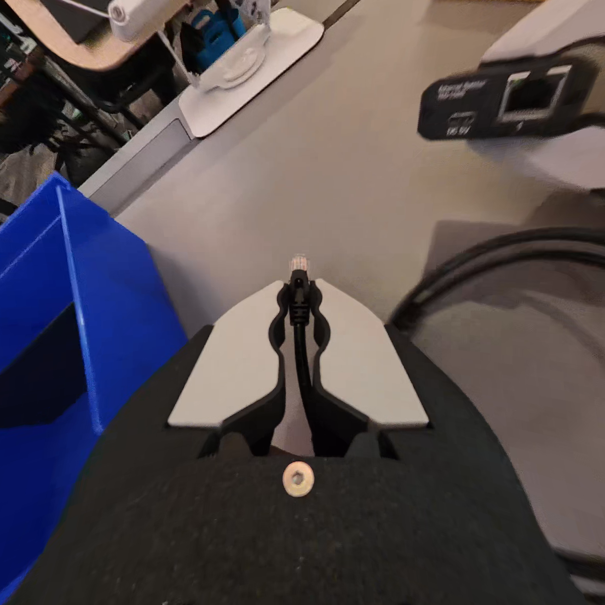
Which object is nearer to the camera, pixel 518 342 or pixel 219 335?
pixel 219 335

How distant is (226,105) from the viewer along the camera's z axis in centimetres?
36.5

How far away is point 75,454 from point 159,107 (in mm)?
2808

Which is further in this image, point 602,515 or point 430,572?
point 602,515

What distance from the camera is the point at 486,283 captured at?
16.2 centimetres

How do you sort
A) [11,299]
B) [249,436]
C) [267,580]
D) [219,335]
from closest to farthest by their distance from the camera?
1. [267,580]
2. [249,436]
3. [219,335]
4. [11,299]

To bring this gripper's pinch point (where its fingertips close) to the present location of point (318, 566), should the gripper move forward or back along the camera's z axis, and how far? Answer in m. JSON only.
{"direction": "back", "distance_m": 0.104}

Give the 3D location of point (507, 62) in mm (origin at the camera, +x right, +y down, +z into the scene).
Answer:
(81, -95, 101)

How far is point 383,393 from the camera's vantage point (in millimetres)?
70

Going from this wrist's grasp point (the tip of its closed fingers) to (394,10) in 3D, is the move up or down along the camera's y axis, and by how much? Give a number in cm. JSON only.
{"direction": "up", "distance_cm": 33.1}

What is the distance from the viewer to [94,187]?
456 millimetres

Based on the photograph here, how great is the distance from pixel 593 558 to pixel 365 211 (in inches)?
8.99

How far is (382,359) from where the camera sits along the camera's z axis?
0.08 metres

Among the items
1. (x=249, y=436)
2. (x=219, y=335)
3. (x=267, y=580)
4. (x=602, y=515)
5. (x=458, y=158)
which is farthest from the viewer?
(x=458, y=158)

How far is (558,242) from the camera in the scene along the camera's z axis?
0.508ft

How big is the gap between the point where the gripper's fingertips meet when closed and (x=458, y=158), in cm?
17.1

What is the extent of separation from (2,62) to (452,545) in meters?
2.53

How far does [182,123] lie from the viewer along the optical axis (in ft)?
1.34

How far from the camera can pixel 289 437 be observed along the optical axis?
177mm

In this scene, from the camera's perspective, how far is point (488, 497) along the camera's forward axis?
0.05 meters

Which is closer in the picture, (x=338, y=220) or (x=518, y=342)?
(x=518, y=342)

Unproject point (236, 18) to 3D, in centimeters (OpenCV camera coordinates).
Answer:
(-38.8, -166.7, 149.1)

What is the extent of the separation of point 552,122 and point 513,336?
107 mm

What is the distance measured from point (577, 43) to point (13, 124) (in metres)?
2.67

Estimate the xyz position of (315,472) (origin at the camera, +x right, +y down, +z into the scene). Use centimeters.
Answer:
(0.3, 3.4, 5.0)

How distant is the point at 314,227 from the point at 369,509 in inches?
8.46

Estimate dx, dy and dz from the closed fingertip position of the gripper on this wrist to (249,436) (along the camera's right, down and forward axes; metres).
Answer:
(-0.013, 0.046, -0.074)
